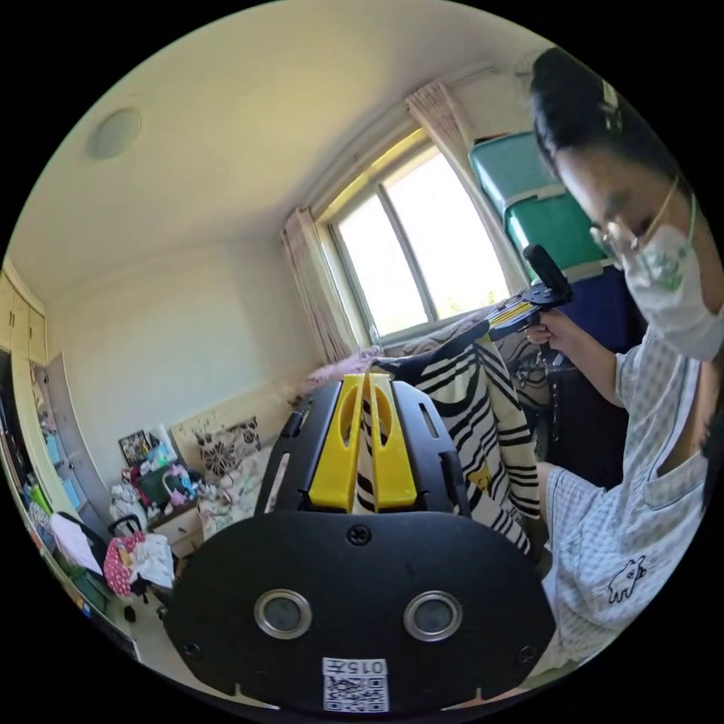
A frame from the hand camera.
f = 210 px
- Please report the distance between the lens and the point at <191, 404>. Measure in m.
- Depth: 2.1 m.
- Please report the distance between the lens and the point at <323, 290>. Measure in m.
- Depth: 2.7 m.
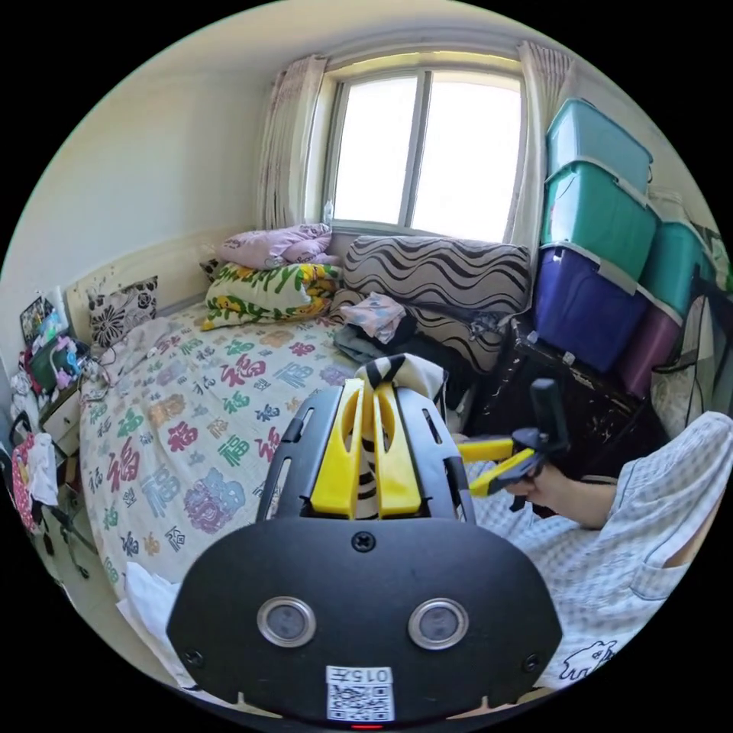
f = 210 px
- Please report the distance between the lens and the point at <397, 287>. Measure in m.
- Depth: 1.3 m.
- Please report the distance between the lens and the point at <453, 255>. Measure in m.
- Depth: 1.1 m.
